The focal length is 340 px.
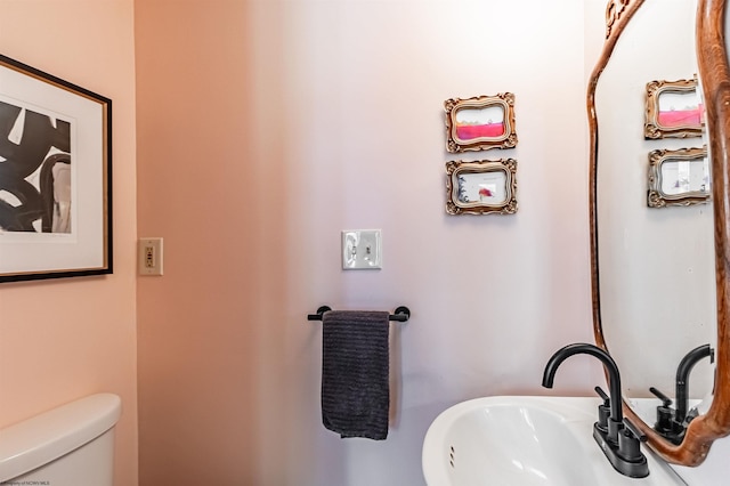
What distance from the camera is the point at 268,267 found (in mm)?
1053

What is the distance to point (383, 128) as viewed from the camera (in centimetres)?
101

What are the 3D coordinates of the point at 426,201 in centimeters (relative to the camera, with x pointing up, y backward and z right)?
(12, -99, 18)

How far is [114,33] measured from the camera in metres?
1.07

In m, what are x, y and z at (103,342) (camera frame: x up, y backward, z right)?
(-0.31, -1.03, -0.80)

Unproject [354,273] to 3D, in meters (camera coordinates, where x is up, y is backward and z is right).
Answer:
(-0.09, -1.02, -0.03)

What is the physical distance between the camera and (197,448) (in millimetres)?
1096

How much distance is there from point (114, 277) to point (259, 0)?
986 mm

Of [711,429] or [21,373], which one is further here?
[21,373]

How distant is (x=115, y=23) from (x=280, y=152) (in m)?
0.67

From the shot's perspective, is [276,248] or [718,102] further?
[276,248]

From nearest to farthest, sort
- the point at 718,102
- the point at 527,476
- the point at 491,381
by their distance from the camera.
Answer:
the point at 718,102 < the point at 527,476 < the point at 491,381

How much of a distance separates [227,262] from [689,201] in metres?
1.12

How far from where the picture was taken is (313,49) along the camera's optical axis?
1037mm

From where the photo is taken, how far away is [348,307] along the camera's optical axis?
3.35ft

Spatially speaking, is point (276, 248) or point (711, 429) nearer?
point (711, 429)

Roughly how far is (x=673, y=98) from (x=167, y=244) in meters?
1.34

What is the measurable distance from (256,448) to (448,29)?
1.40 metres

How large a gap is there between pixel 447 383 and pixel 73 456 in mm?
965

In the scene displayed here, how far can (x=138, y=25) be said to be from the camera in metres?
1.13

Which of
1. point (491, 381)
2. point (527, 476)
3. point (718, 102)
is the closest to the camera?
point (718, 102)

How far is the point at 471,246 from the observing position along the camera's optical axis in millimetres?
970

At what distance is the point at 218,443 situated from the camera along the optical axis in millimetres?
1084
